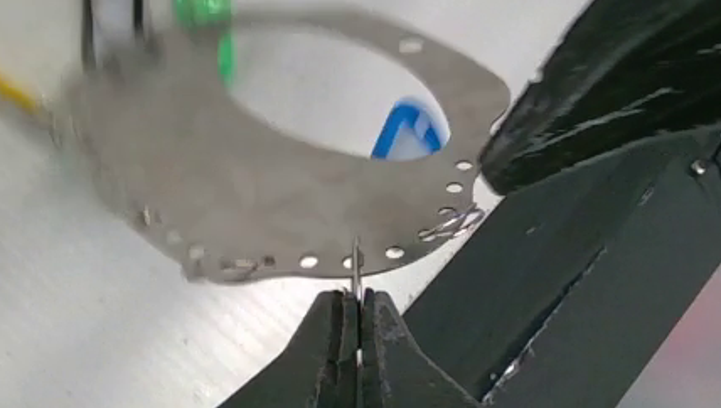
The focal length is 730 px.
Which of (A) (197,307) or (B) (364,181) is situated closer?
(B) (364,181)

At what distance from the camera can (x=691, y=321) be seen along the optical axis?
1.296 feet

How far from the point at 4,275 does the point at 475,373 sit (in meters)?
0.205

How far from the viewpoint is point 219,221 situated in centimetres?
17.9

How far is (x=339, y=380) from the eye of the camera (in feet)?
0.311

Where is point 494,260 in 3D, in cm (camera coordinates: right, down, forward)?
(6.3, 2.7, 34.6)

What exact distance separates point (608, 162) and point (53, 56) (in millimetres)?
263

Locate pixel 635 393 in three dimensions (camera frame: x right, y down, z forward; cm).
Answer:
(14.5, 10.0, 37.9)

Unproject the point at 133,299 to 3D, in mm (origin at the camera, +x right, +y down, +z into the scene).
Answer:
(-87, 36, 280)

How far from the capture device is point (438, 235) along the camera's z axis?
16.3 centimetres

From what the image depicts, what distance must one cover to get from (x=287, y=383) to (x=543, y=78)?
64 millimetres

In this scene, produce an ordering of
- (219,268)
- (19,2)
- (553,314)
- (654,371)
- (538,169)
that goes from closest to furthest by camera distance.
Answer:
(538,169) < (219,268) < (19,2) < (553,314) < (654,371)

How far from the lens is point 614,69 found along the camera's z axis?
11.1cm

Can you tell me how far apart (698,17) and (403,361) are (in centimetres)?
6.4

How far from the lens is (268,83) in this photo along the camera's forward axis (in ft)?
0.989

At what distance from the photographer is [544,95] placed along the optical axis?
118 millimetres

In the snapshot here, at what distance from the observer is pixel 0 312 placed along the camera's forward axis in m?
0.262

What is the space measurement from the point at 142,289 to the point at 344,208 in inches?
5.42

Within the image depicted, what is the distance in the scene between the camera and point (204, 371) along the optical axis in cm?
29.1

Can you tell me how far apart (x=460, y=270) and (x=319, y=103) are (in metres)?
0.101

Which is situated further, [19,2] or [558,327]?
[558,327]

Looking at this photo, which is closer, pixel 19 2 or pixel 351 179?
pixel 351 179

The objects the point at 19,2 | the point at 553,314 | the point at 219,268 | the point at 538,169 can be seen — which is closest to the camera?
the point at 538,169
